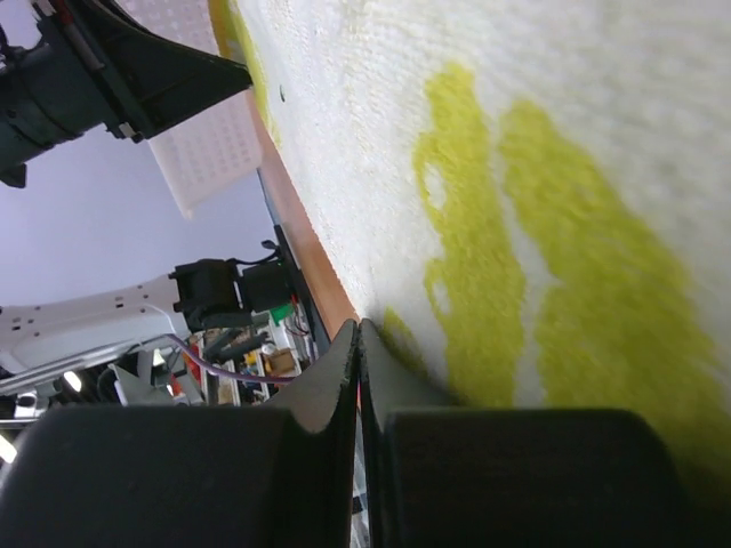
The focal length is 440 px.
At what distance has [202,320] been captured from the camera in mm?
543

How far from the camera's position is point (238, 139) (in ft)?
1.61

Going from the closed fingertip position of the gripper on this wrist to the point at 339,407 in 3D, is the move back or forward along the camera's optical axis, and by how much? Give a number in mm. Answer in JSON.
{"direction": "back", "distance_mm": 69}

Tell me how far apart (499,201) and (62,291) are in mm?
955

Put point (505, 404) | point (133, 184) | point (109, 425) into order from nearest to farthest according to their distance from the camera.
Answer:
point (109, 425)
point (505, 404)
point (133, 184)

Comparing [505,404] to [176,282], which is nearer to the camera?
[505,404]

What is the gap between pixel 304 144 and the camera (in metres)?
0.20

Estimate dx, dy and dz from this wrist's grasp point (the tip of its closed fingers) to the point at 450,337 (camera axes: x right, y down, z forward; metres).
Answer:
(0.020, -0.007, -0.057)

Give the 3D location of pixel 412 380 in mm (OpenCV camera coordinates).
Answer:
(11, 23, 93)

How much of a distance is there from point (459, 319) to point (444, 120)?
0.04 metres

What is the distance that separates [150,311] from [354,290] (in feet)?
1.39

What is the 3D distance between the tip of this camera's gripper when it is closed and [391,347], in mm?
13

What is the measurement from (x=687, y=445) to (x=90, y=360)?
0.62m

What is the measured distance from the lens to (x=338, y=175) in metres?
0.15

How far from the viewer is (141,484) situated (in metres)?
0.03

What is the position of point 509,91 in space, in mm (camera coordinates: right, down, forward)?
(17, -20, 50)

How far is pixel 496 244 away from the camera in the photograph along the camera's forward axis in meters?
0.06

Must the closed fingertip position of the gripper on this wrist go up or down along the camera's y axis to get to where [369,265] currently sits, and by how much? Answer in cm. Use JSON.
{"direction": "up", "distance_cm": 2.2}

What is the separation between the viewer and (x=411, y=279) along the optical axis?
10.6cm

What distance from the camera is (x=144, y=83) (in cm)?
30.4

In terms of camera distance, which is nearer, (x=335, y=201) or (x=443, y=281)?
(x=443, y=281)

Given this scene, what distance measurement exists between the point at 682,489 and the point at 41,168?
2.857 ft

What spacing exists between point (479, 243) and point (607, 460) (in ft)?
0.13

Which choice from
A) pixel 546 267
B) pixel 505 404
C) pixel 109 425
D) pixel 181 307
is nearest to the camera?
pixel 109 425

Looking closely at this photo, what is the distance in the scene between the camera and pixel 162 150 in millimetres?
441

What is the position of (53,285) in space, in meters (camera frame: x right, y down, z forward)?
(-0.567, 0.026, 0.807)

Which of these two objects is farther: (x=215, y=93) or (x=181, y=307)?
(x=181, y=307)
